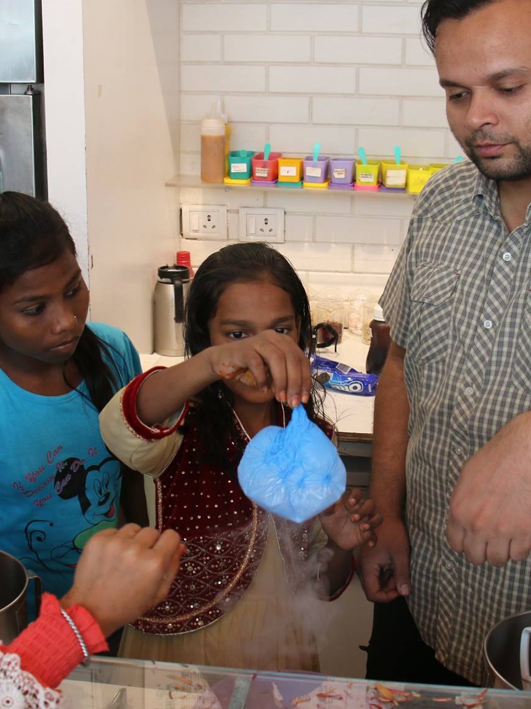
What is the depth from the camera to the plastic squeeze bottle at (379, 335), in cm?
309.2
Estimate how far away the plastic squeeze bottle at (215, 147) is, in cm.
350.4
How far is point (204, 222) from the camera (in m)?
3.69
